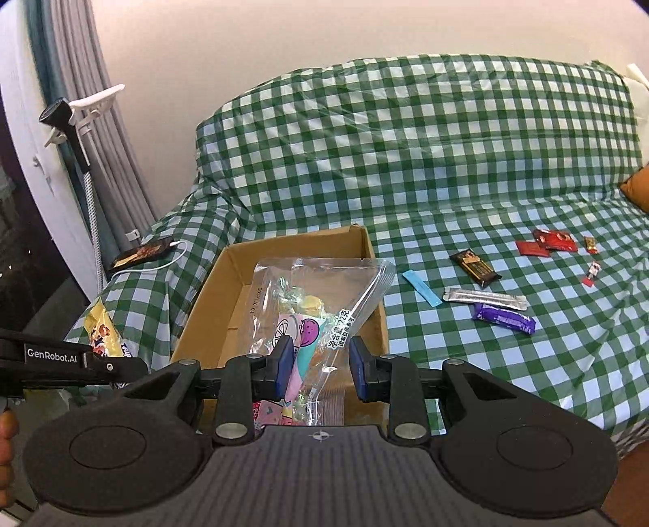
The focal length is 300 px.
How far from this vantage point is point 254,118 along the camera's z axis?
74.5 cm

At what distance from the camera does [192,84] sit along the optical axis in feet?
2.733

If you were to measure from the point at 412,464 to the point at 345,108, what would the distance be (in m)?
0.799

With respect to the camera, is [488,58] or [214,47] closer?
[488,58]

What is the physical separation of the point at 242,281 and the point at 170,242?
0.178 meters

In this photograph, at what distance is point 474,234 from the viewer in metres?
0.665

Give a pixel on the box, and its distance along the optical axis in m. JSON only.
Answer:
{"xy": [211, 308], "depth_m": 0.495}

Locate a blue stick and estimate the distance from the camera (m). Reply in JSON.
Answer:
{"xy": [422, 289], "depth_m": 0.569}

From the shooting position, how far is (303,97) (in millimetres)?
705

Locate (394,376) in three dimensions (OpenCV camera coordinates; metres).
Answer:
(0.022, 0.032, 0.086)

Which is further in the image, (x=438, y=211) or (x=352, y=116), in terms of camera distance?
(x=438, y=211)

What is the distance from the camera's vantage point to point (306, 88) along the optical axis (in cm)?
69.7

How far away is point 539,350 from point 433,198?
50.1 cm

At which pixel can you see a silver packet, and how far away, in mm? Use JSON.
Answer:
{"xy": [484, 299], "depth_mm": 499}

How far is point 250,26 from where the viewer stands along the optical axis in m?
0.708

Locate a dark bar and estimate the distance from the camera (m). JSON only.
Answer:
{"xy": [474, 264], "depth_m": 0.570}

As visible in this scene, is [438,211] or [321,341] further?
[438,211]

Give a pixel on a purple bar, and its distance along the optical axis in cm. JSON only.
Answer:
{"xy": [505, 318], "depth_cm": 43.8}

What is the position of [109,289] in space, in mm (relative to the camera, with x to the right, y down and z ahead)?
(-412, 36, 485)

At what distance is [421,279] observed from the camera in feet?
1.947

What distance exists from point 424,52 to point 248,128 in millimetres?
578

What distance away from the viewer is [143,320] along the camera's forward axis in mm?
451

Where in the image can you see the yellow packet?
[101,328]
